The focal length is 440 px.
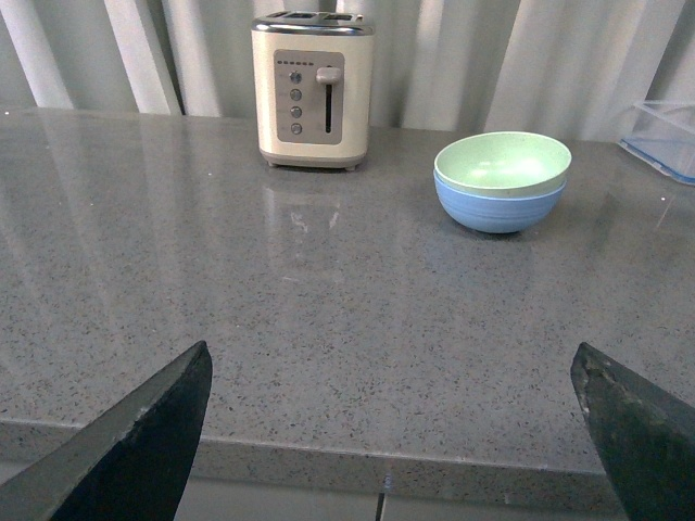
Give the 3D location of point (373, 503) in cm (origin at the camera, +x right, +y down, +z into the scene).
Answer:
(1.5, 13.9, 25.3)

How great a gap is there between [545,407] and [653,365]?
0.101 metres

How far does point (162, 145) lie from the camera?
2.254 feet

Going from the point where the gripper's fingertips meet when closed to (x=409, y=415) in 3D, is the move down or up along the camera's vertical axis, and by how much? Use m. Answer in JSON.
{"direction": "down", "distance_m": 0.068}

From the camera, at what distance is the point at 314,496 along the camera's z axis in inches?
10.03

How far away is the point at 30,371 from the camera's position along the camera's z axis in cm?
28.1

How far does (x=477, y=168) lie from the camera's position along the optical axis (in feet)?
1.649

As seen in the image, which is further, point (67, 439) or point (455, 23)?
point (455, 23)

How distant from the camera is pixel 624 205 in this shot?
54.6 cm

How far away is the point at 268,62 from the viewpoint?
0.507 m

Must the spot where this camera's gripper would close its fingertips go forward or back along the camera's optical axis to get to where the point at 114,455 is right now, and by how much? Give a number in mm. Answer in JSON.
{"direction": "back", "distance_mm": 36}

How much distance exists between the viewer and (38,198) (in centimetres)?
50.8

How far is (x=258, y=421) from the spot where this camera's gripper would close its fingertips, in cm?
17.9

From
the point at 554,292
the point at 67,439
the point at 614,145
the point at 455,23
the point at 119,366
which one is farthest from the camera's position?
the point at 614,145

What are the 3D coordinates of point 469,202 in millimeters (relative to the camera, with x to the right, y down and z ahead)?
(121, -64, 429)

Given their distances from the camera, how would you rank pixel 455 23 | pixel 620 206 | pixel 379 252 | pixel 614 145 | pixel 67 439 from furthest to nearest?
pixel 614 145 → pixel 455 23 → pixel 620 206 → pixel 379 252 → pixel 67 439

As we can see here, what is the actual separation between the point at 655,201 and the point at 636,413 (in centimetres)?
60.4

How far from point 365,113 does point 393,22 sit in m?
0.270

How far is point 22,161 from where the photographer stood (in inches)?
24.04

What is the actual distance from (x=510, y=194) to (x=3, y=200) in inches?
22.07

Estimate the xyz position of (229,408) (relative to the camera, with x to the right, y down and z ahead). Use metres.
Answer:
(-0.071, 0.086, 0.261)

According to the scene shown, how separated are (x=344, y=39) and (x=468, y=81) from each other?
1.148ft

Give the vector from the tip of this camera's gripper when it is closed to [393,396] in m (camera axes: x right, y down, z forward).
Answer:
(0.020, 0.060, 0.171)

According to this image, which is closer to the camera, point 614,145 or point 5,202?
point 5,202

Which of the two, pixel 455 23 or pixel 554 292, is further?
pixel 455 23

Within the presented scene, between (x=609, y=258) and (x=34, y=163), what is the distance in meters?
0.737

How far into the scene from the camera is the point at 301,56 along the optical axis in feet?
1.637
